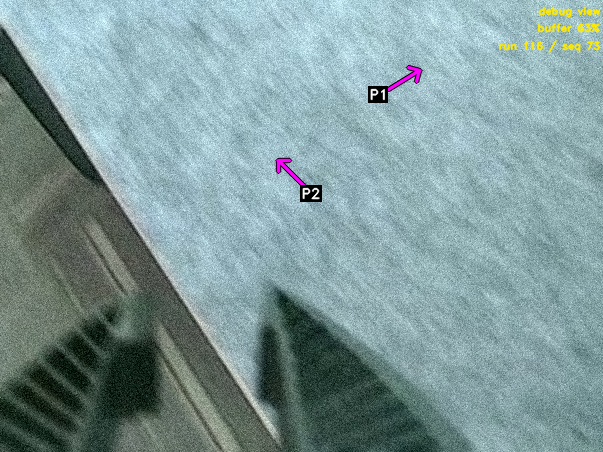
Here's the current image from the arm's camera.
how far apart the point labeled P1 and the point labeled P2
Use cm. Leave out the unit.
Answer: 6.7
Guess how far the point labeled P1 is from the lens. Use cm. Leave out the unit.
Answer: 31.2
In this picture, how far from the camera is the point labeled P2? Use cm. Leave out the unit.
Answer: 32.8
